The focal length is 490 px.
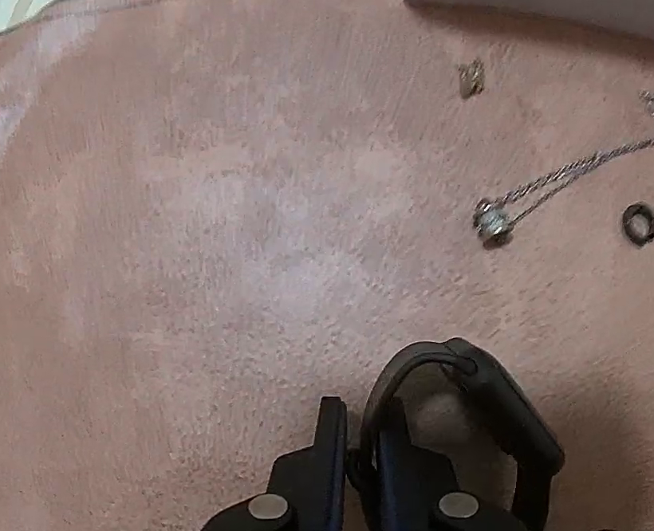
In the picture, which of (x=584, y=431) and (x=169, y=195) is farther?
(x=169, y=195)

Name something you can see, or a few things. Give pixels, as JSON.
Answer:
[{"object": "black band", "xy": [502, 408]}]

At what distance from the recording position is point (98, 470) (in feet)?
0.46

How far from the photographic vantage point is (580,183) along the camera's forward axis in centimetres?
14.3

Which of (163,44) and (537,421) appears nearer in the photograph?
(537,421)

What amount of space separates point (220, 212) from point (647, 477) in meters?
0.16

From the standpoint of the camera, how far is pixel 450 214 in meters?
0.15

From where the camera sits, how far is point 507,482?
0.12 m

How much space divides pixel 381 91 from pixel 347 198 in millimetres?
41

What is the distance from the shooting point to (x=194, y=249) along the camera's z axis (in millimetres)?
152

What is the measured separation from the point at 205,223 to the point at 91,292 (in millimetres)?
47

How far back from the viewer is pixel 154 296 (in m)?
0.15

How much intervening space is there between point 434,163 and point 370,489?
0.323 feet

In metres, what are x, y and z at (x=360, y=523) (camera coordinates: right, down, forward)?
(0.009, 0.074, 0.128)

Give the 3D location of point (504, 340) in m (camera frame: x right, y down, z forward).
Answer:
(0.052, 0.022, 0.136)

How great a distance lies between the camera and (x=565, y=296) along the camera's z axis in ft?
0.45

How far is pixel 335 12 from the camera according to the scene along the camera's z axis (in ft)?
0.55

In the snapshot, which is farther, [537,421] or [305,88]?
[305,88]
